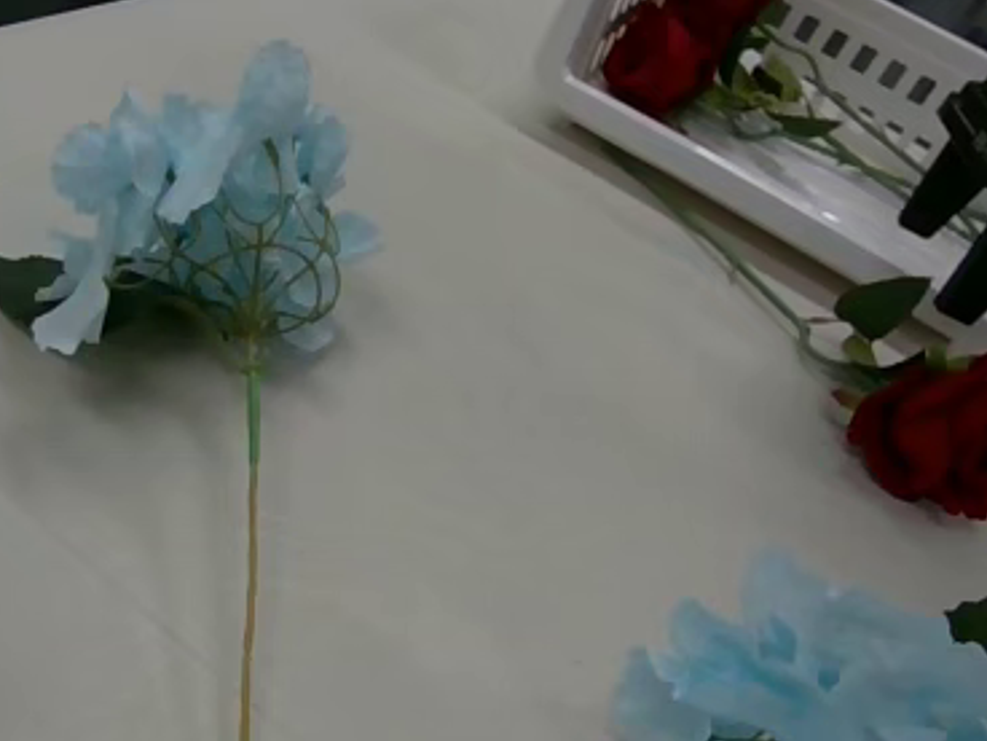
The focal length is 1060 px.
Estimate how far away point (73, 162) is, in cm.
38.0
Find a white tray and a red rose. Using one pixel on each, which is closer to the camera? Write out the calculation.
White tray: at (883, 63), depth ≈ 81.5 cm
Red rose: at (923, 433), depth ≈ 51.4 cm
Compare the depths: 51.4 < 81.5
Closer to the camera: red rose
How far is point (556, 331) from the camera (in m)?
0.548
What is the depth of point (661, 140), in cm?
67.4
